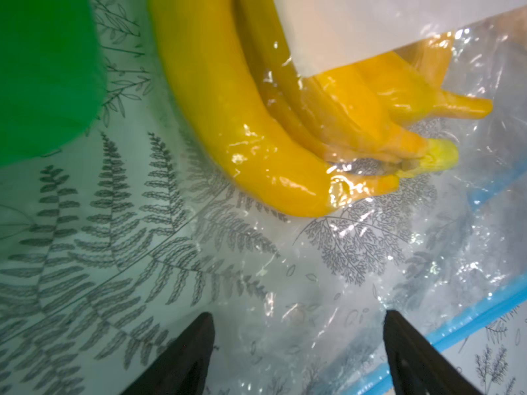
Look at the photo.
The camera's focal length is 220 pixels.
sideways and vertical correction to aim the gripper at the yellow banana seen at column 273, row 169 in centimetres?
Answer:
left: 0.9 centimeters and up: 5.6 centimeters
Tell me the distance from the viewpoint to the yellow banana seen at column 273, row 169. Answer in centimetres.
Answer:
about 9.0 centimeters
